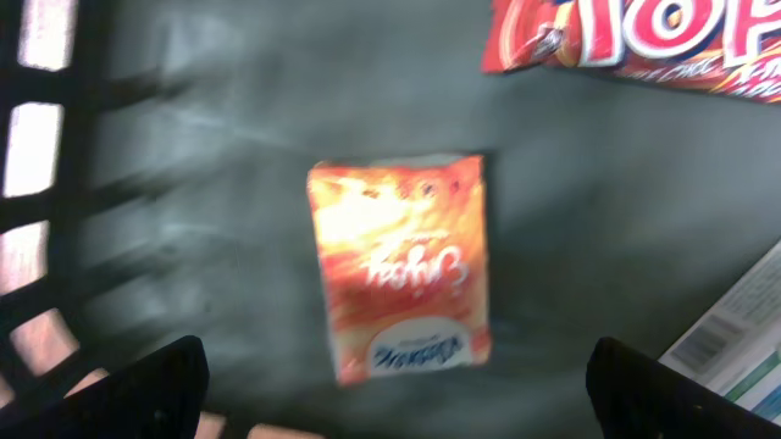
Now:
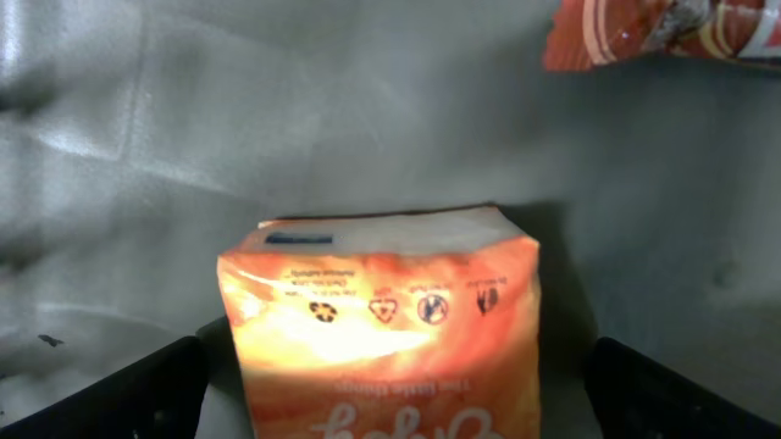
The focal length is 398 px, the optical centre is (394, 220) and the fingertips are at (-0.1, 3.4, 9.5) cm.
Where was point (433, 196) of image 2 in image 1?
[421, 146]
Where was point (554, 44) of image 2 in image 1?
[486, 57]
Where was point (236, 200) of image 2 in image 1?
[299, 154]
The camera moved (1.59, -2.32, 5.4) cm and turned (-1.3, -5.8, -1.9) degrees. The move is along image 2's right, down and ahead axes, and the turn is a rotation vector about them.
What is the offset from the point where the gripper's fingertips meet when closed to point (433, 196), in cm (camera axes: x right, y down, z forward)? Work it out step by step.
Same point in image 1: (421, 146)
Lens distortion: small
Without the rotation = (421, 146) rotated by (1.3, 5.8, 1.9) degrees = (465, 137)
Disparity in y = 137 - 196 = -59 px
Pixels from centre = 137 - 220 = -83 px
Depth = (focal length * move down - pixels from centre * move ahead) / disparity = (398 * (-2.32) - (-83) * 5.4) / (-59) = (-923.36 - (-448.2)) / (-59) = -475.16 / (-59) = 8.1 cm
Right of the camera = (x - centre x) * depth / focal length = (433 - 394) * 8.1 / 398 = 0.8 cm
Down from the camera = (y - centre y) * depth / focal length = (196 - 220) * 8.1 / 398 = -0.5 cm
Offset = (right, down, depth) - fingertips = (0.8, -0.5, 8.1) - (-0.1, 3.4, 9.5) = (0.9, -3.9, -1.4) cm
Between the fingers? no
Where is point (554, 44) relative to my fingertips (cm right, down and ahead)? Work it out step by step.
Same point in image 1: (486, 57)
Lens distortion: small
Without the rotation = (486, 57) rotated by (1.3, 5.8, 1.9) degrees = (537, 45)
Disparity in x = 537 - 554 = -17 px
Pixels from centre = 537 - 394 = 143 px
Depth = (focal length * move right - pixels from centre * move ahead) / disparity = (398 * 1.59 - 143 * 5.4) / (-17) = (632.82 - 772.2) / (-17) = -139.38 / (-17) = 8.2 cm
Right of the camera = (x - centre x) * depth / focal length = (554 - 394) * 8.2 / 398 = 3.3 cm
Down from the camera = (y - centre y) * depth / focal length = (44 - 220) * 8.2 / 398 = -3.6 cm
Offset = (right, down, depth) - fingertips = (3.3, -3.6, 8.2) - (-0.1, 3.4, 9.5) = (3.4, -7.0, -1.3) cm
Between the fingers? no
